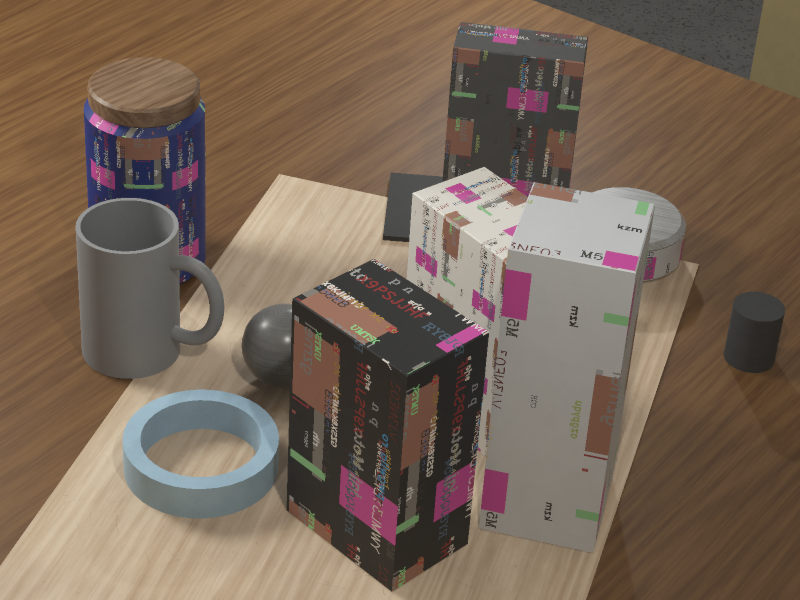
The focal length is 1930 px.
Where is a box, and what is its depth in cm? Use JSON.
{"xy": [384, 421], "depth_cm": 108.5}
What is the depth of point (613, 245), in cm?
108.3
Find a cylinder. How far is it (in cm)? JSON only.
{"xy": [754, 332], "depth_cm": 132.7}
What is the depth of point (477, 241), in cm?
118.2
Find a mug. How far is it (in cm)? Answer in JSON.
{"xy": [136, 288], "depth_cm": 125.9}
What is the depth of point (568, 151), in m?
1.341
